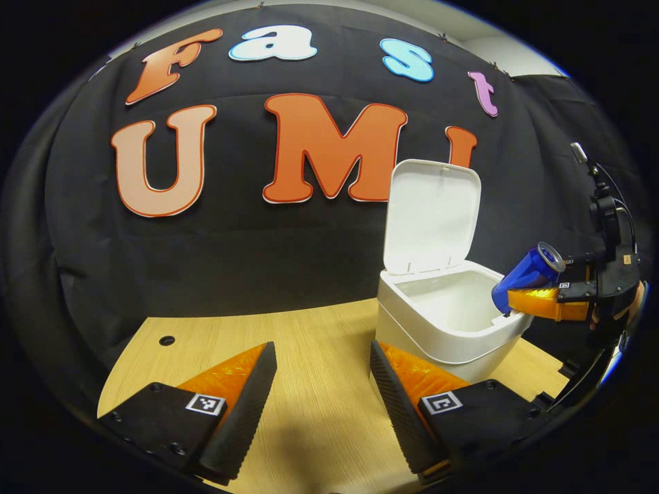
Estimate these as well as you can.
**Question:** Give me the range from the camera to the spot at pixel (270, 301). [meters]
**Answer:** 0.599 m

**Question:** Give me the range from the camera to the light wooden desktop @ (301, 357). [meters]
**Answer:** 0.496 m

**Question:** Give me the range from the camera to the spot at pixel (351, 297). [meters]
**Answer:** 0.666 m

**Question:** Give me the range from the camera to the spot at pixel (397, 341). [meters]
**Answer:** 0.270 m

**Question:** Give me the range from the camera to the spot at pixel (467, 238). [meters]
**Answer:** 0.347 m

